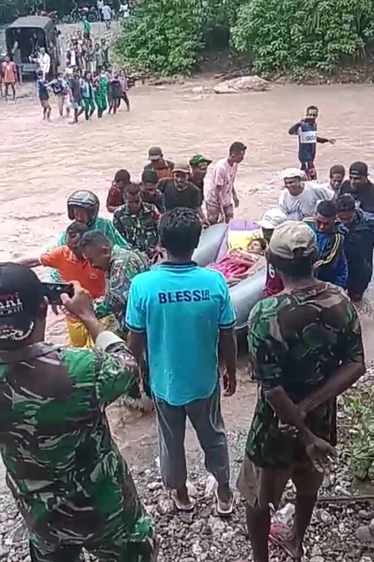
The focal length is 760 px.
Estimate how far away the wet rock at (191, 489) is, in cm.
419.1
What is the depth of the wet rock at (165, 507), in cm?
401.2
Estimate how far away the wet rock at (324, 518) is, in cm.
377.9
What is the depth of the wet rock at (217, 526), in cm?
384.4
